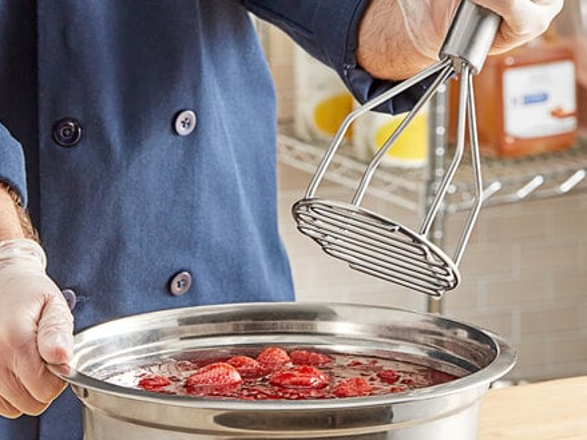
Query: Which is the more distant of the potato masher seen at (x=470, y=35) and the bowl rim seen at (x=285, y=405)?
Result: potato masher
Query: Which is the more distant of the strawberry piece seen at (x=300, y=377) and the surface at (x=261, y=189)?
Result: surface at (x=261, y=189)
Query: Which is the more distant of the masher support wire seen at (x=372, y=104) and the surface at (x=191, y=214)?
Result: surface at (x=191, y=214)
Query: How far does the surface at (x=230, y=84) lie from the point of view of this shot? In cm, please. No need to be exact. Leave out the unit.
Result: 219
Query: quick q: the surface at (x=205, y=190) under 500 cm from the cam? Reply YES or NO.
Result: YES
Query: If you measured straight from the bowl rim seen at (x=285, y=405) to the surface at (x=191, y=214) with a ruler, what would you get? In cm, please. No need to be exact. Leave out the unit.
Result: 64
